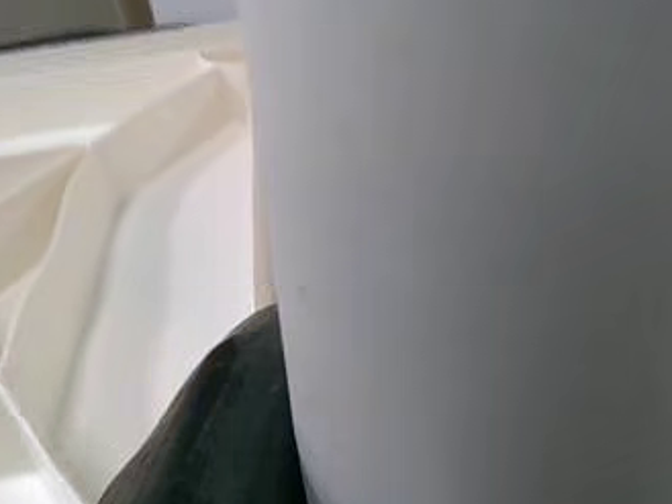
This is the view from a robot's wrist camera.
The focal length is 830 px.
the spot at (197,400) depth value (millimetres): 67
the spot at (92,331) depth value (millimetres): 286
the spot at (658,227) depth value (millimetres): 50
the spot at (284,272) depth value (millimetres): 60
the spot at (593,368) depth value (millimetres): 51
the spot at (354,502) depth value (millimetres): 61
